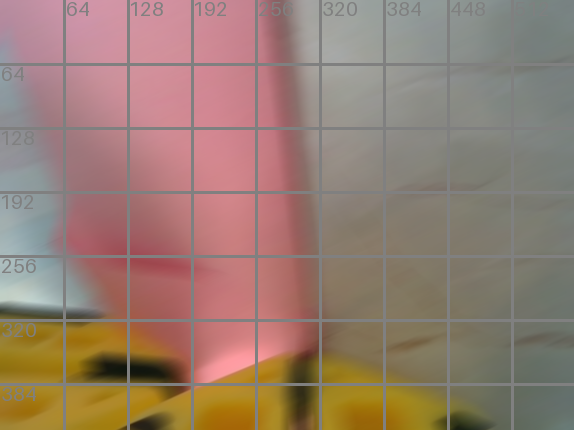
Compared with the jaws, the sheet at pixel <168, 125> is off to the left.
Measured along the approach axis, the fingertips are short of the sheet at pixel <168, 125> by two centimetres.
